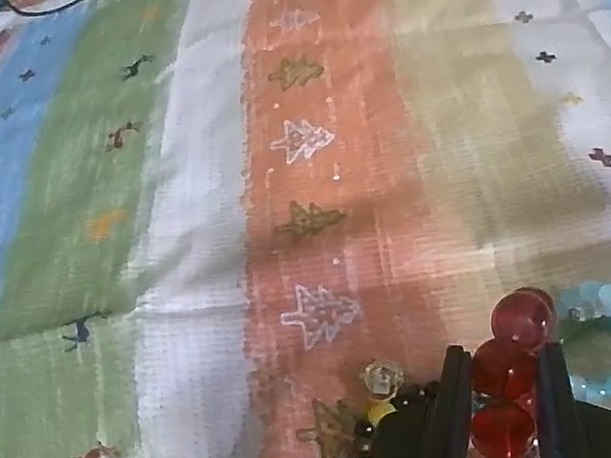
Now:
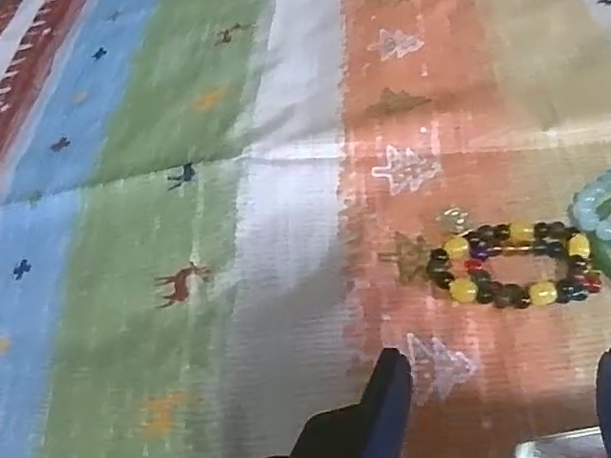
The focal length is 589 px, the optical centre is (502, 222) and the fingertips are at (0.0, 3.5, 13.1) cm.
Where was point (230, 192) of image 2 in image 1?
[128, 360]
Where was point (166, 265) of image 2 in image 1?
[76, 446]
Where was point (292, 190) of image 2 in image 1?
[194, 353]
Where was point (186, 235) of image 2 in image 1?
[91, 412]
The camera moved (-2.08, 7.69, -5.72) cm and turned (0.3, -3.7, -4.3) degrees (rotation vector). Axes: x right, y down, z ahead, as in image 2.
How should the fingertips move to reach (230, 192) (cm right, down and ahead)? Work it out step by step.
Same point in image 1: (128, 360)
Lens distortion: too large to triangulate
Depth ≈ 33.4 cm
Right of the camera ≈ -16.6 cm
Down from the camera ≈ -1.8 cm
From the fingertips = (right, down, depth) - fingertips = (-16.6, -1.8, 33.4) - (0.0, 3.5, 13.1) = (-16.6, -5.3, 20.3) cm
Is that point where the fingertips would close? no
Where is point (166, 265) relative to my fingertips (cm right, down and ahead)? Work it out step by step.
Same point in image 1: (76, 446)
Lens distortion: too large to triangulate
Depth ≈ 30.3 cm
Right of the camera ≈ -19.6 cm
Down from the camera ≈ 2.5 cm
From the fingertips = (right, down, depth) - fingertips = (-19.6, 2.5, 30.3) - (0.0, 3.5, 13.1) = (-19.6, -1.0, 17.2) cm
Is that point where the fingertips would close? no
